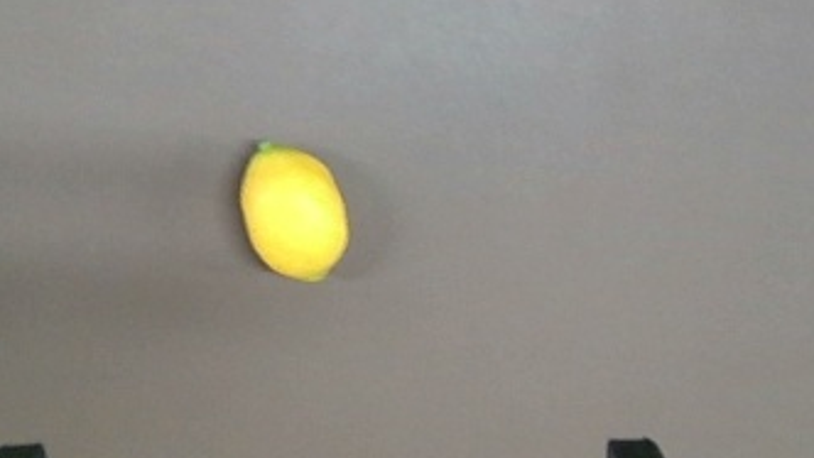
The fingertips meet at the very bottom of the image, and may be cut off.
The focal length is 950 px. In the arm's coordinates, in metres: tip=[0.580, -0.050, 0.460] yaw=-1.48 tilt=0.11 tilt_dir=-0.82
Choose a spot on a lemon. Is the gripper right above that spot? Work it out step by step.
Lemon: at (292, 202)
Going straight down, the gripper lands at: (309, 176)
Error right in the image ≈ -0.009 m
Error up in the image ≈ -0.014 m
Image right, in the arm's axes = (cos(yaw), sin(yaw)) = (cos(-1.48), sin(-1.48)) = (0.091, -0.996)
Image up, in the arm's axes = (-sin(yaw), cos(yaw)) = (0.996, 0.091)
Move = error right * image right + error up * image up = -0.009 * (0.091, -0.996) + (-0.014) * (0.996, 0.091) = (-0.015, 0.008) m
Target = tip + move = (0.580, -0.050) + (-0.015, 0.008) = (0.565, -0.042) m
Distance to move = sqrt((-0.015)^2 + 0.008^2) = 0.017 m
Lined up (within 0.02 m)? 0.017 < 0.02, so yes
